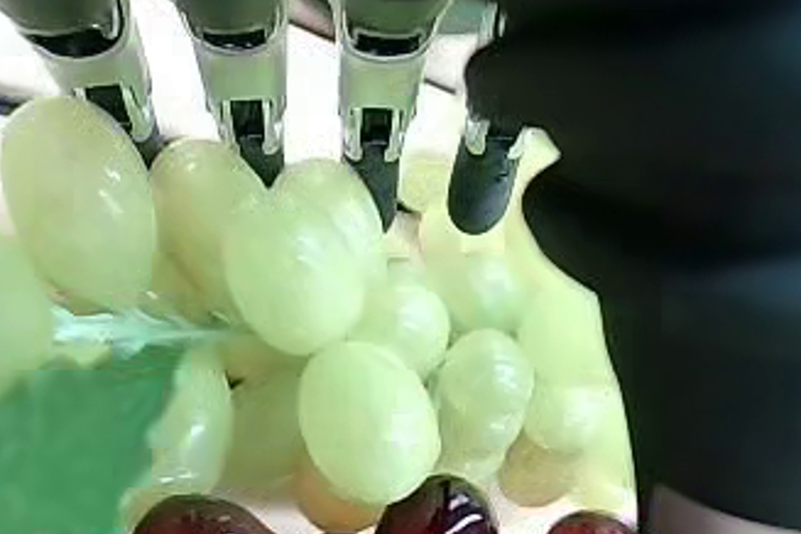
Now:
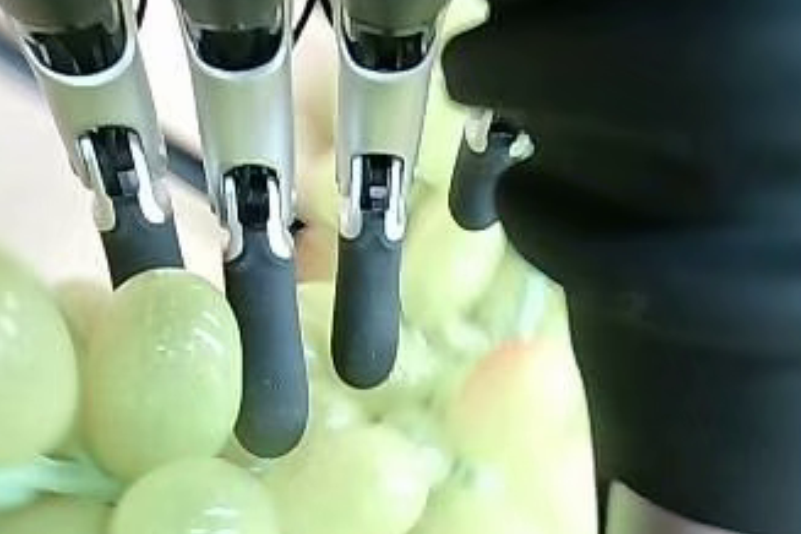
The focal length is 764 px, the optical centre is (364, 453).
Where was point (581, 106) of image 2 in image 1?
on the gripper
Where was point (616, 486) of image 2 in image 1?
on the gripper
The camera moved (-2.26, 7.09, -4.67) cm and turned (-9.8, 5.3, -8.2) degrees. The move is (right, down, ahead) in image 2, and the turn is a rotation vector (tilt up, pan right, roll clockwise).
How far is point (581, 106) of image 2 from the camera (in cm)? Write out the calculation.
In image 1: it moves with the camera, so can't triangulate
Depth by eye: about 5.3 cm
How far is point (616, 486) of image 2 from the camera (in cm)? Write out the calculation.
In image 1: it moves with the camera, so can't triangulate
Depth by eye: about 7.4 cm
